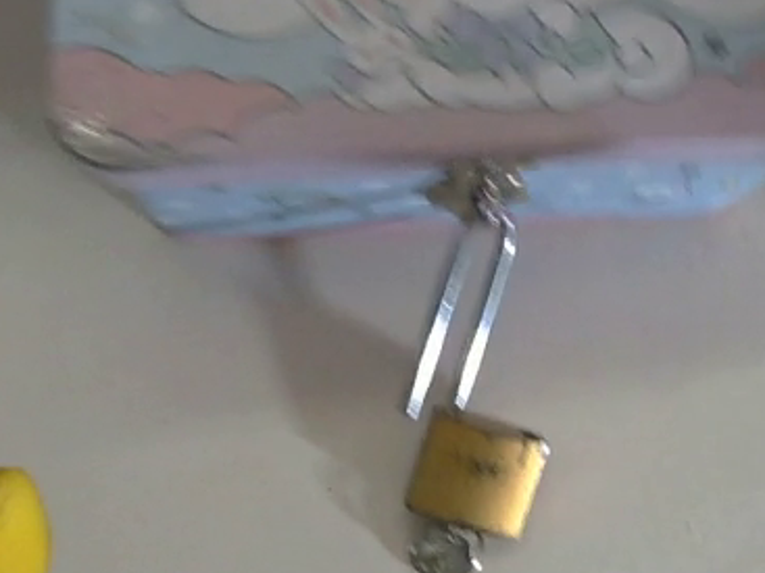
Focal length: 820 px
1. How far is the padlock at [476, 471] beyond where the jaws currently end, along the gripper axis (inches)?
The padlock at [476, 471] is 3.3 in ahead.
2. How far is the key at [445, 553] beyond where the jaws currently end, along the gripper axis (inches)?
The key at [445, 553] is 3.2 in ahead.
3. To line the hand up with the key at [445, 553], how far left or right, and how far up or down (inches)?
The offset is 0.0 in to the left and 3.9 in down.
